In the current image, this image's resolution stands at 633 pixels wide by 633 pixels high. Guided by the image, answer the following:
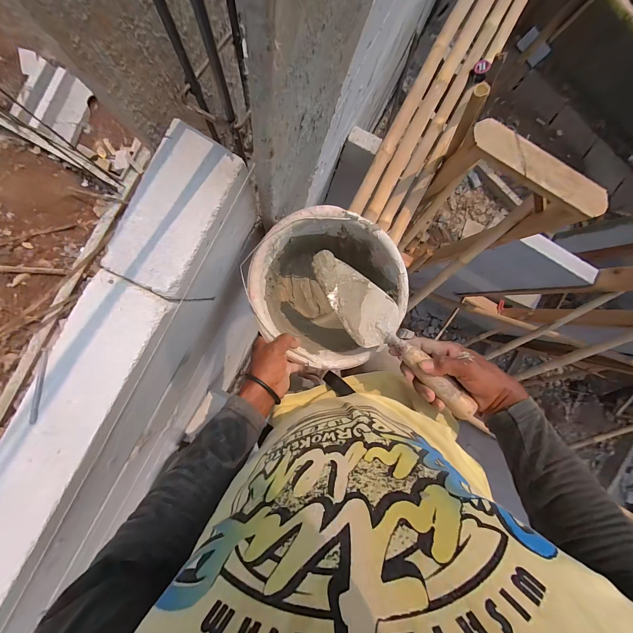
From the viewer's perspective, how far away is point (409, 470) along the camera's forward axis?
0.23m

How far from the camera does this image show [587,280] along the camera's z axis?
151.5 centimetres

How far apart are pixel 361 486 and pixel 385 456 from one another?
0.04m

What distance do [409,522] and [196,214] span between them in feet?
0.99

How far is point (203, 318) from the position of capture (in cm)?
47.4

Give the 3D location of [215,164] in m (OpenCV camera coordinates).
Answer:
(-0.097, -0.147, 0.287)

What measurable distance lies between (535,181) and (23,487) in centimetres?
141.9

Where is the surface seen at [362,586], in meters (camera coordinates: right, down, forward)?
(0.024, 0.140, 0.155)

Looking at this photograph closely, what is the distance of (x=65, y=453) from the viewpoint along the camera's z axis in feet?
0.95

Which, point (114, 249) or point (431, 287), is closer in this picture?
point (114, 249)

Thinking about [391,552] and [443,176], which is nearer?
[391,552]

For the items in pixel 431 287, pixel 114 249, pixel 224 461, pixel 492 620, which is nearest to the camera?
pixel 492 620

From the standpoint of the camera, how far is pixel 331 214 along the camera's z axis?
0.46m

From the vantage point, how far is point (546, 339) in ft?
7.11

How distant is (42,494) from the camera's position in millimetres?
286

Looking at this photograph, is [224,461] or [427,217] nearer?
[224,461]

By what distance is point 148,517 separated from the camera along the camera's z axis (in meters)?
0.30

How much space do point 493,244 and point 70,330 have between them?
1.75 metres

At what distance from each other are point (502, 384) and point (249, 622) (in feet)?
1.19

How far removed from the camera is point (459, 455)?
1.173 feet

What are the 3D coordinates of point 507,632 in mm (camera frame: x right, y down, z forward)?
(84, 139, 131)

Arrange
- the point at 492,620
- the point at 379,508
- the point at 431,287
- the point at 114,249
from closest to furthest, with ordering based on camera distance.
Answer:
the point at 492,620 < the point at 379,508 < the point at 114,249 < the point at 431,287

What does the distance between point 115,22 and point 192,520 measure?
0.44m
